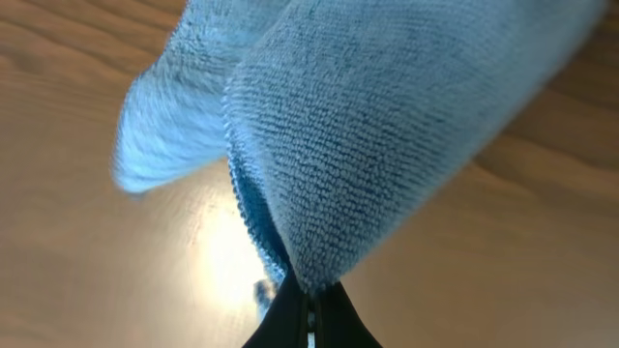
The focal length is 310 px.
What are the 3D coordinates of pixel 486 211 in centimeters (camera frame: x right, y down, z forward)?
(9.1, 2.0, 15.8)

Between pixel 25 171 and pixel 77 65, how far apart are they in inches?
3.08

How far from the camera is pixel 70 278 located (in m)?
0.205

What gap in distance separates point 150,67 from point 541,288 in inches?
9.36

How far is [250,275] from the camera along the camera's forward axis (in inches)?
7.29

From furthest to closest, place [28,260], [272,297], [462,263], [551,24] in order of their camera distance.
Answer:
[28,260]
[272,297]
[462,263]
[551,24]

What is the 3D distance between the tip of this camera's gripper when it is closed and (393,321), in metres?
0.109

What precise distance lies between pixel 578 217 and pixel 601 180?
20 mm

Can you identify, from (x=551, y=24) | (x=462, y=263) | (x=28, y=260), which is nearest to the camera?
(x=551, y=24)

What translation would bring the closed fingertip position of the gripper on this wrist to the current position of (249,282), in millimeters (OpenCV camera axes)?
(-34, 31, 92)

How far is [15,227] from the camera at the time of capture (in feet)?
0.667

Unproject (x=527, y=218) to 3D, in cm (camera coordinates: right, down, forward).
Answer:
(11.1, 2.3, 15.6)

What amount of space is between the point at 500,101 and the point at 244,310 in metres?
0.180

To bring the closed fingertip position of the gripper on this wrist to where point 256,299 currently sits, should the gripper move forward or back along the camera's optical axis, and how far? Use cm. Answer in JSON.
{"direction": "forward", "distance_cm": 9.3}

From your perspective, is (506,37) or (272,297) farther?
(272,297)

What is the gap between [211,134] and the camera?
167 millimetres

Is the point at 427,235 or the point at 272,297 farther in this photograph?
the point at 272,297

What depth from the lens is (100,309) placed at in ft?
0.679

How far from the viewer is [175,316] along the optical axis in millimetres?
199

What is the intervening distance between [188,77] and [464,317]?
197 mm

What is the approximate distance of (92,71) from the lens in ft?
0.569

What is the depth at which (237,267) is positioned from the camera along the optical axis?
0.185m

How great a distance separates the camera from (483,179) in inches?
6.11

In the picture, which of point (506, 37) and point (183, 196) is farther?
point (183, 196)

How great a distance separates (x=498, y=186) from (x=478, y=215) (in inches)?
0.69

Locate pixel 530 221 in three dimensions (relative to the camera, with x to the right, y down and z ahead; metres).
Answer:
(0.112, 0.025, 0.156)

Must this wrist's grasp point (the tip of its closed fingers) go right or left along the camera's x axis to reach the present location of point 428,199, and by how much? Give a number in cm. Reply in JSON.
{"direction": "right", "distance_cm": 6.3}
